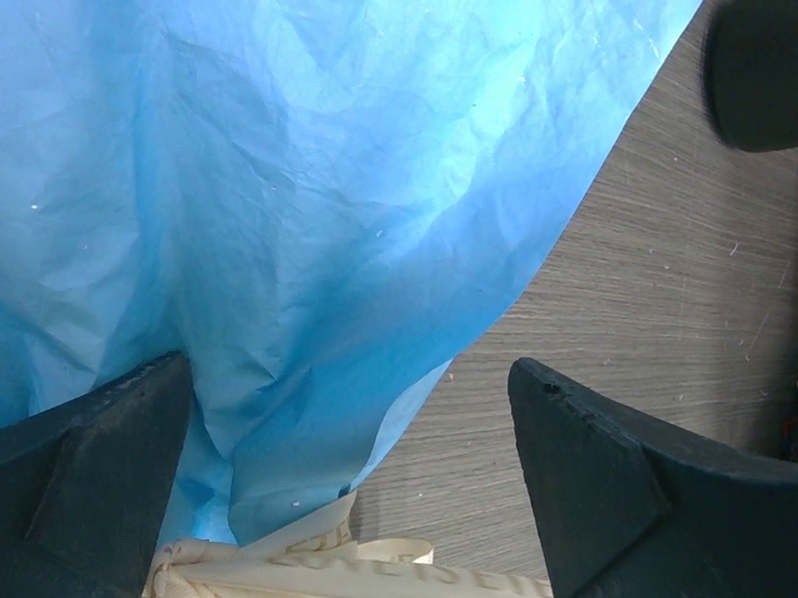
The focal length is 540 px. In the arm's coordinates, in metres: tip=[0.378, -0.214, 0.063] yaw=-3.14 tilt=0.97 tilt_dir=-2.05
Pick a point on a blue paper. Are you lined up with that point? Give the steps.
Blue paper: pixel (86, 249)
Where the gripper would land if lowered straight down: (342, 365)
Offset right in the picture ≈ -0.064 m
Offset up in the picture ≈ 0.031 m
Picture right, in the arm's axes = (cos(yaw), sin(yaw)) = (cos(-3.14), sin(-3.14)) = (-1.000, -0.002)
Picture up, in the arm's axes = (-sin(yaw), cos(yaw)) = (0.002, -1.000)
Move = offset right · picture right + offset up · picture up = -0.064 · (-1.000, -0.002) + 0.031 · (0.002, -1.000) = (0.064, -0.031) m
Target = tip + move = (0.378, -0.214) + (0.064, -0.031) = (0.442, -0.245) m
Distance to move = √(0.064² + (-0.031)²) = 0.071 m
Lined up (within 0.02 m)? 0.071 ≥ 0.02, so no
